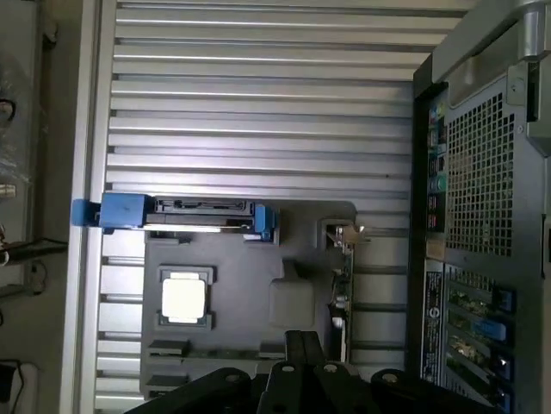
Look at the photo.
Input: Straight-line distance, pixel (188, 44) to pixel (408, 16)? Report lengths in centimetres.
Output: 24.2 centimetres
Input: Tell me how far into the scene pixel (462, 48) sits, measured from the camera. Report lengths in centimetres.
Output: 25.5 centimetres
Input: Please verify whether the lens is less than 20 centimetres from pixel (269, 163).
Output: nope
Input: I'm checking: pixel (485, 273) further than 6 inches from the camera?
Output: yep
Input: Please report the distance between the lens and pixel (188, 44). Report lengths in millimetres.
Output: 368 millimetres
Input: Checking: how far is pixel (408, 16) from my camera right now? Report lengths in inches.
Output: 14.3 inches
